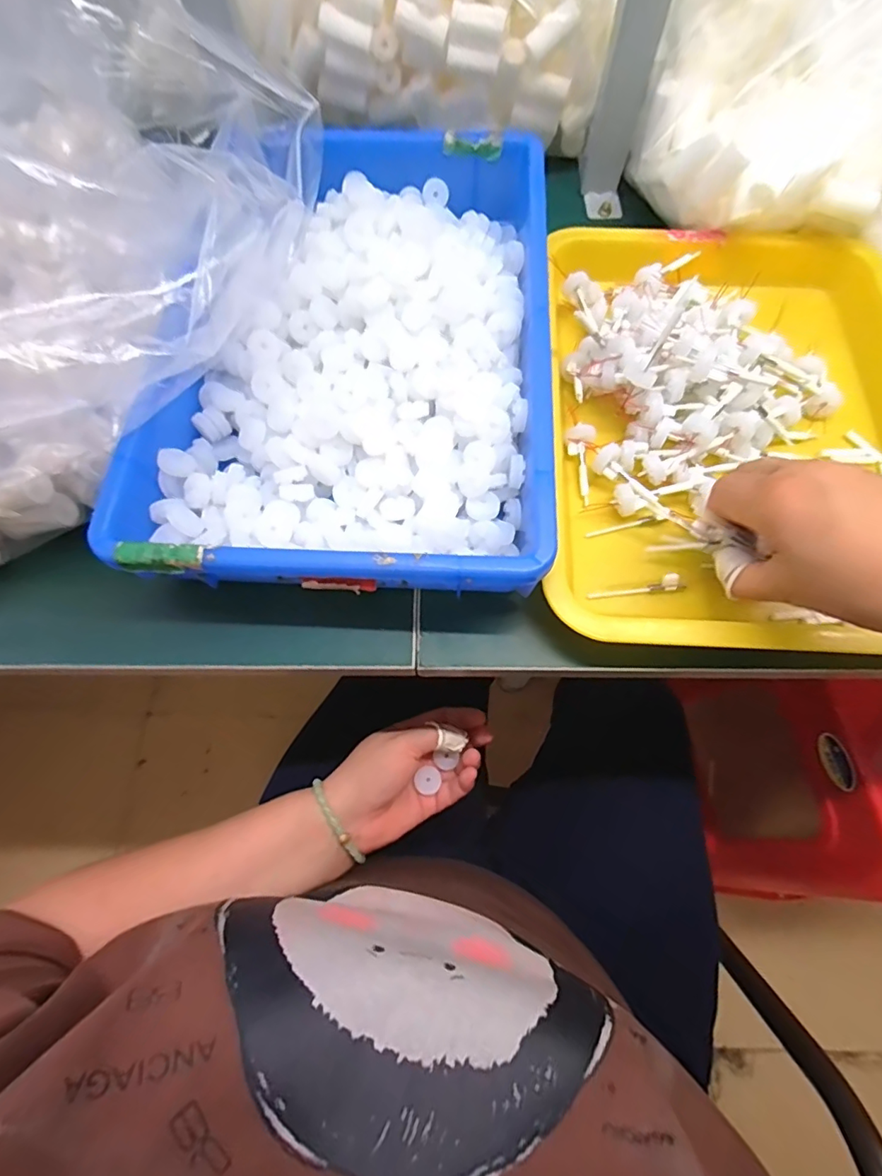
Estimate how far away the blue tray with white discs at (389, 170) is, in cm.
35.6
